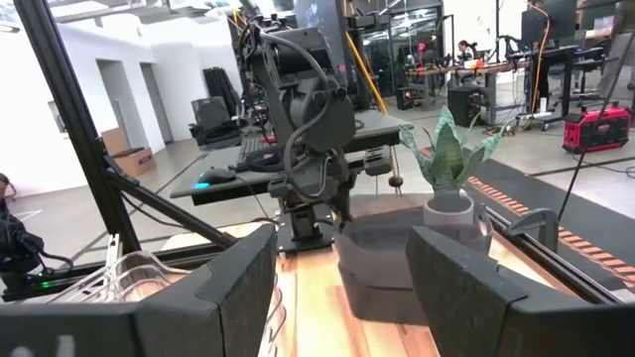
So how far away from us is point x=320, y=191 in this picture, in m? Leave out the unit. 0.393
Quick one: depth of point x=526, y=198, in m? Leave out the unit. 2.385
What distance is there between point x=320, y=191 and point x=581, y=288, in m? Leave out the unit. 0.379
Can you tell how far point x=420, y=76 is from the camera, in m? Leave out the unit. 5.069
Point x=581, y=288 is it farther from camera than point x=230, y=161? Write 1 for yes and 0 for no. 0
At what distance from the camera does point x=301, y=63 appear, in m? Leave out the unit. 0.391
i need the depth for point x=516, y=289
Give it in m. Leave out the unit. 0.063
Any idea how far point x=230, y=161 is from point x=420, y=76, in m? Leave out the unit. 4.639
